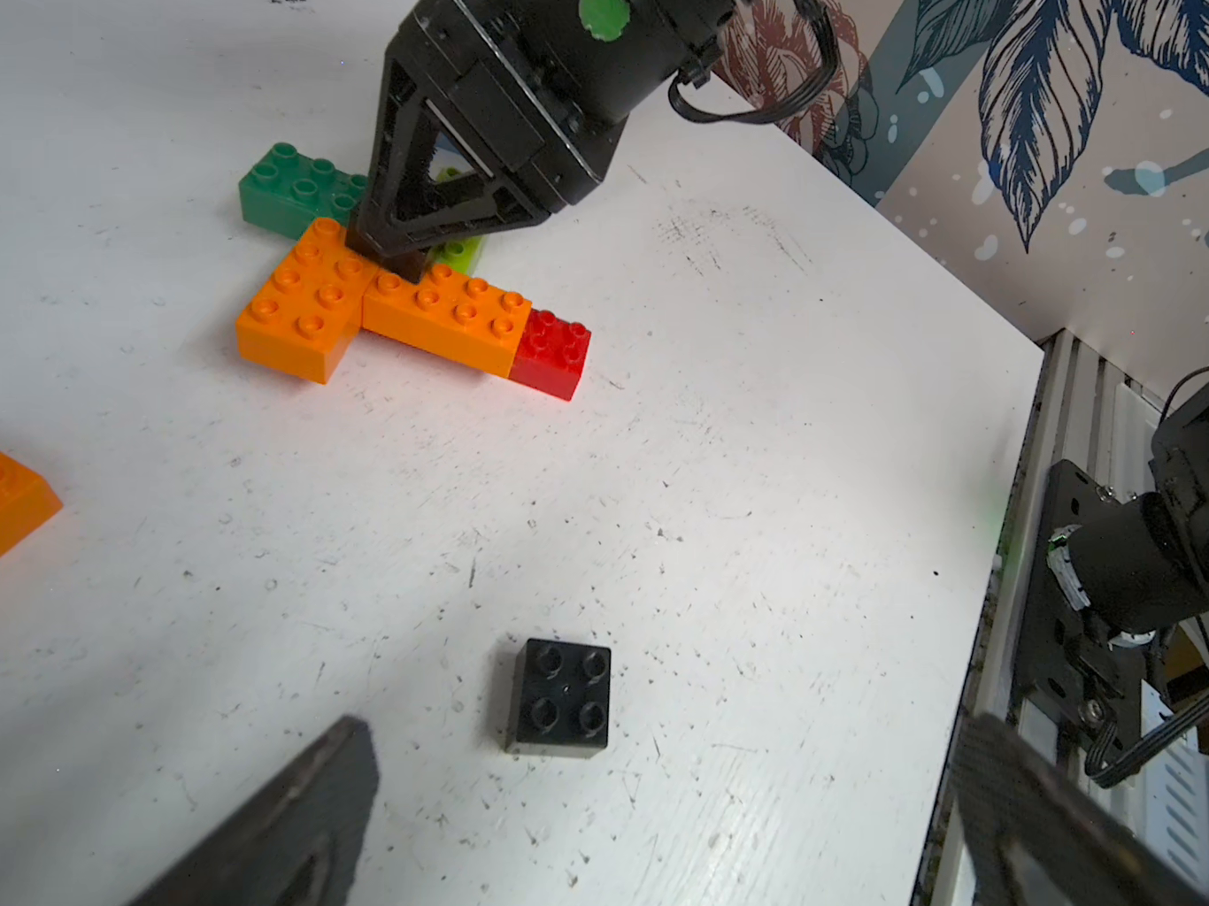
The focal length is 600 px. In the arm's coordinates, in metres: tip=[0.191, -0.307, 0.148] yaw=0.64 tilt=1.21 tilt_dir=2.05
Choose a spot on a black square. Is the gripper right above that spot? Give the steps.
Black square: pixel (558, 723)
Where the gripper would land: (499, 847)
Offset right in the picture ≈ 0.010 m
Offset up in the picture ≈ 0.030 m
Picture right, in the arm's axes = (cos(yaw), sin(yaw)) = (cos(0.64), sin(0.64)) = (0.802, 0.597)
Picture up, in the arm's axes = (-sin(yaw), cos(yaw)) = (-0.597, 0.802)
Move = offset right * picture right + offset up * picture up = 0.010 * (0.802, 0.597) + 0.030 * (-0.597, 0.802) = (-0.010, 0.030) m
New position = tip + move = (0.191, -0.307) + (-0.010, 0.030) = (0.181, -0.277) m
Distance to move = sqrt((-0.010)^2 + 0.030^2) = 0.032 m
Lined up (within 0.02 m)? 0.032 >= 0.02, so no
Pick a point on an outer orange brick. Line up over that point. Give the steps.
Outer orange brick: pixel (298, 325)
Where the gripper would land: (499, 847)
Offset right in the picture ≈ -0.106 m
Offset up in the picture ≈ 0.142 m
Picture right, in the arm's axes = (cos(yaw), sin(yaw)) = (cos(0.64), sin(0.64)) = (0.802, 0.597)
Picture up, in the arm's axes = (-sin(yaw), cos(yaw)) = (-0.597, 0.802)
Move = offset right * picture right + offset up * picture up = -0.106 * (0.802, 0.597) + 0.142 * (-0.597, 0.802) = (-0.170, 0.051) m
New position = tip + move = (0.191, -0.307) + (-0.170, 0.051) = (0.021, -0.256) m
Distance to move = sqrt((-0.170)^2 + 0.051^2) = 0.177 m
Lined up already (within 0.02 m)? 0.177 >= 0.02, so no
